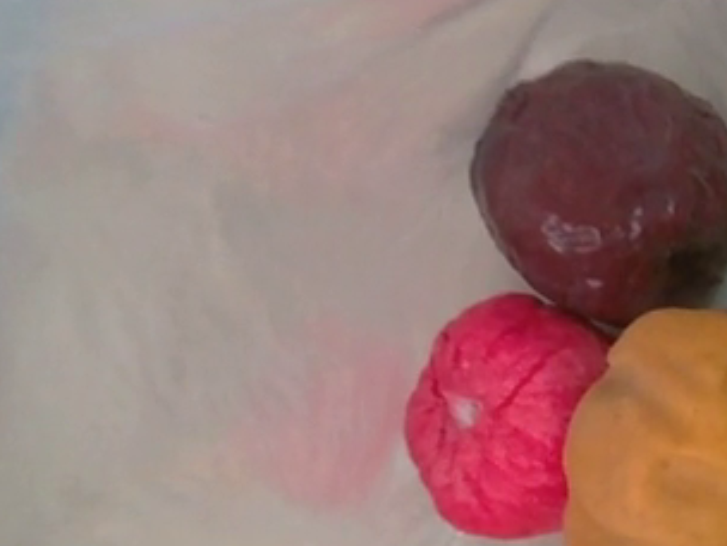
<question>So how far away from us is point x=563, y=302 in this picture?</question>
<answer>0.271 m.</answer>
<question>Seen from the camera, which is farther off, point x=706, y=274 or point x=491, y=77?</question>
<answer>Point x=491, y=77.</answer>
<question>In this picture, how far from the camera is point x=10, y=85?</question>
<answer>0.624 m.</answer>
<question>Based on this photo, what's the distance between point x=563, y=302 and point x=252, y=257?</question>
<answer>0.187 m.</answer>
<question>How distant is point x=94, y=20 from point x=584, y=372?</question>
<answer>0.380 m.</answer>
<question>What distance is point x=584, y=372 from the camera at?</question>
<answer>0.249 m.</answer>
